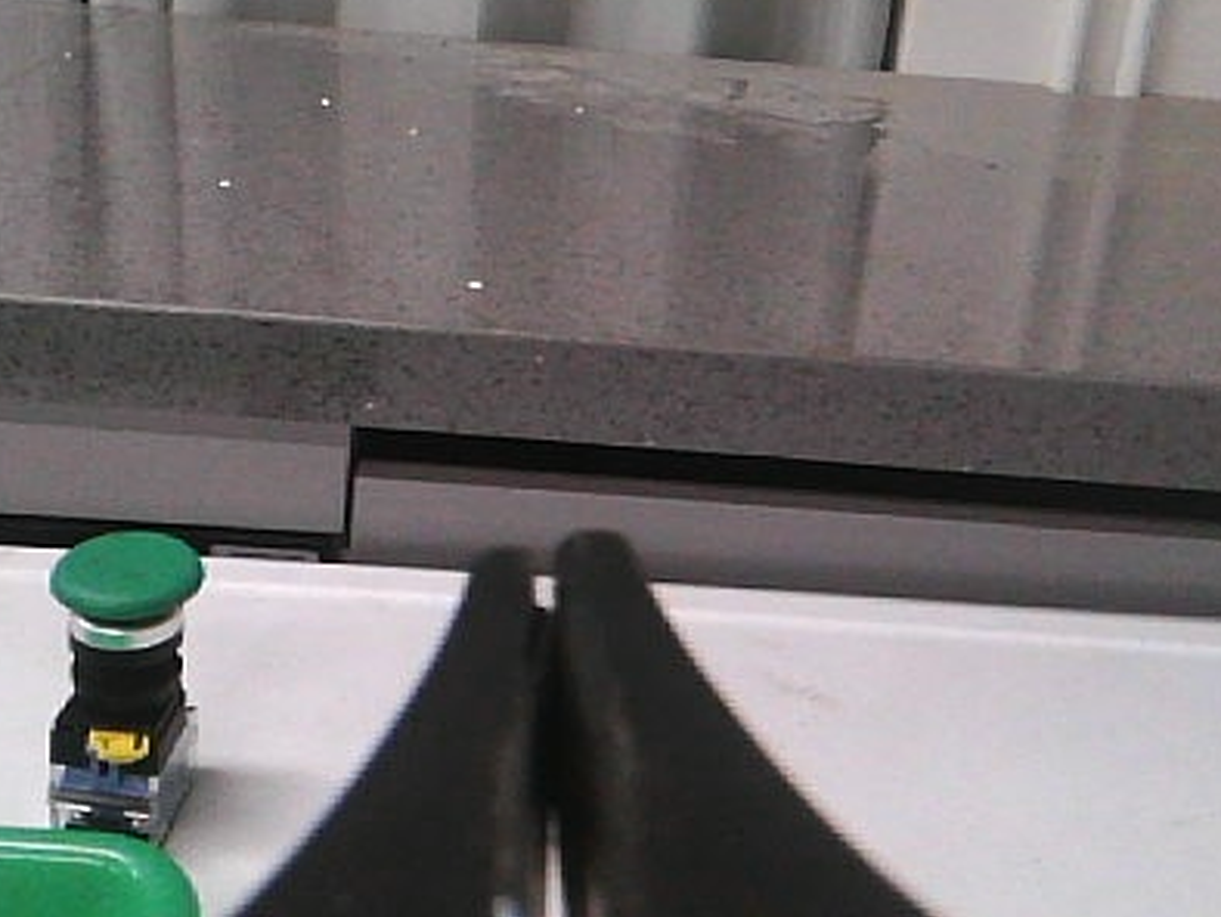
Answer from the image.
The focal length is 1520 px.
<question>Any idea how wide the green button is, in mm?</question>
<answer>37</answer>
